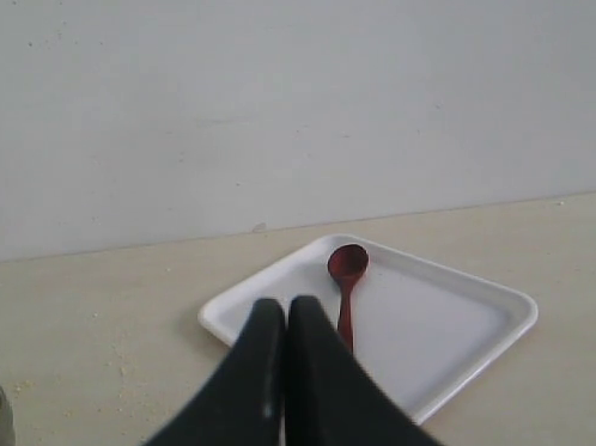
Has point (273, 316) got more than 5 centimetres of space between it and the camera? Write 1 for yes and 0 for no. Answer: 1
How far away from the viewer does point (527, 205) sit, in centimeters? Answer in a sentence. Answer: Measured from the camera, point (527, 205) is 65.2 centimetres away.
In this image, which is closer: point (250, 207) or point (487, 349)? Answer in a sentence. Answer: Of point (250, 207) and point (487, 349), nearest the camera position is point (487, 349).
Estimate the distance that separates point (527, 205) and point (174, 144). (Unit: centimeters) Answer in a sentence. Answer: The actual distance between point (527, 205) and point (174, 144) is close to 40.8 centimetres.
